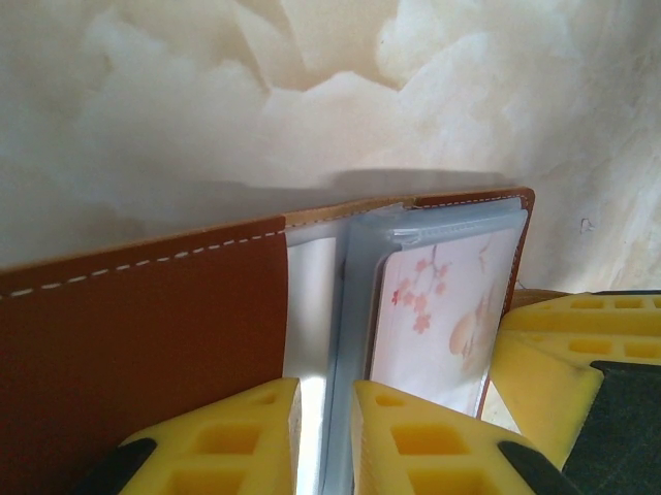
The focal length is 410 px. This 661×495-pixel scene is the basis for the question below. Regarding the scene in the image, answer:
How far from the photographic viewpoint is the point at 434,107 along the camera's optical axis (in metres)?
0.103

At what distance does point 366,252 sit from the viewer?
0.090 m

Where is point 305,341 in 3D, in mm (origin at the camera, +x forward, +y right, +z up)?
(98, -4, -22)

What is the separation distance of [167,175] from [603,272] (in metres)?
0.231

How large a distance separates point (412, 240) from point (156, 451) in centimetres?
6.2

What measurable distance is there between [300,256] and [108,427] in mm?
46

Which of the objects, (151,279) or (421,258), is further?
(421,258)

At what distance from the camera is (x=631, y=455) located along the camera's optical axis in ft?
0.317

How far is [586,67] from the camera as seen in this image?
0.140 m

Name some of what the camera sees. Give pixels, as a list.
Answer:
- clear sleeves (310,309)

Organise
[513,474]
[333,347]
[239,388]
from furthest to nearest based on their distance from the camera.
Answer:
[333,347] > [239,388] > [513,474]

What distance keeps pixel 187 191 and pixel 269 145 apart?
1.8 centimetres

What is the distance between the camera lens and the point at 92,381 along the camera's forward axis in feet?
0.204

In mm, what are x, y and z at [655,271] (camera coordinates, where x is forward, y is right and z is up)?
(276, 228, -14)

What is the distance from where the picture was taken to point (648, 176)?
0.209 metres

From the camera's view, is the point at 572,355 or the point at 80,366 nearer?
the point at 80,366

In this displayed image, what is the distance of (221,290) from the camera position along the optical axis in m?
0.074

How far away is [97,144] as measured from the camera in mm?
63
